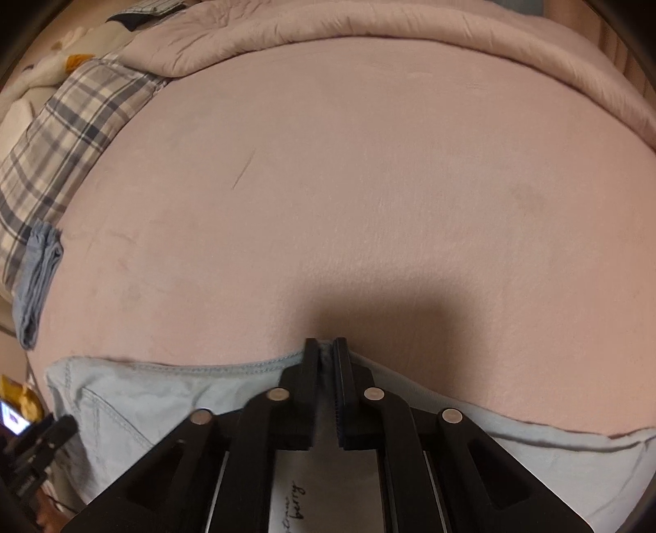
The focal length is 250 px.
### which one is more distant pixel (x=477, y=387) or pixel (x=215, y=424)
Pixel (x=477, y=387).

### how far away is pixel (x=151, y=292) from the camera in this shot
Around 16.0 cm.

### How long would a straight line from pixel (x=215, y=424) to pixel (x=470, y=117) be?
Around 26.5 cm.

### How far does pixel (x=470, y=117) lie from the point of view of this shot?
Around 16.2 cm.

